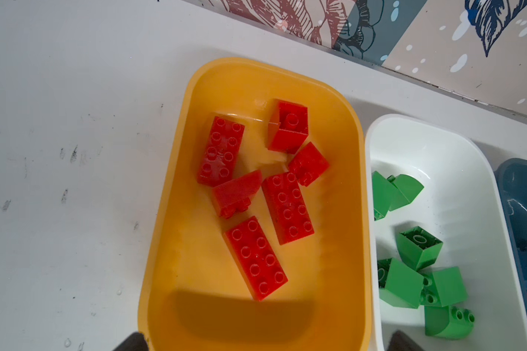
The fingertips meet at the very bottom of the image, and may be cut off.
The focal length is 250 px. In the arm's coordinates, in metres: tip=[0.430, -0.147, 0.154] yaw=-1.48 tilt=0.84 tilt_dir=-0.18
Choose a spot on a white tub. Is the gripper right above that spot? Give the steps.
White tub: at (456, 207)
Spot straight below the gripper: (219, 315)
Offset right in the picture ≈ 0.274 m
Offset up in the picture ≈ 0.104 m
Picture right, in the arm's axes = (cos(yaw), sin(yaw)) = (cos(-1.48), sin(-1.48)) = (0.091, -0.996)
Picture up, in the arm's axes = (-sin(yaw), cos(yaw)) = (0.996, 0.091)
Move = offset right × picture right + offset up × picture up = 0.274 × (0.091, -0.996) + 0.104 × (0.996, 0.091) = (0.129, -0.263) m
New position = tip + move = (0.430, -0.147) + (0.129, -0.263) = (0.559, -0.410) m
Length of the move = √(0.129² + (-0.263)²) = 0.293 m
Lined up (within 0.02 m)? 0.293 ≥ 0.02, so no
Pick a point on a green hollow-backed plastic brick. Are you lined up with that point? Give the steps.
Green hollow-backed plastic brick: at (449, 322)
Spot straight below the gripper: (219, 315)
Offset right in the picture ≈ 0.222 m
Offset up in the picture ≈ -0.011 m
Picture right, in the arm's axes = (cos(yaw), sin(yaw)) = (cos(-1.48), sin(-1.48)) = (0.091, -0.996)
Picture up, in the arm's axes = (-sin(yaw), cos(yaw)) = (0.996, 0.091)
Move = offset right × picture right + offset up × picture up = 0.222 × (0.091, -0.996) + (-0.011) × (0.996, 0.091) = (0.009, -0.222) m
New position = tip + move = (0.430, -0.147) + (0.009, -0.222) = (0.439, -0.369) m
Length of the move = √(0.009² + (-0.222)²) = 0.222 m
Lined up (within 0.02 m)? 0.222 ≥ 0.02, so no
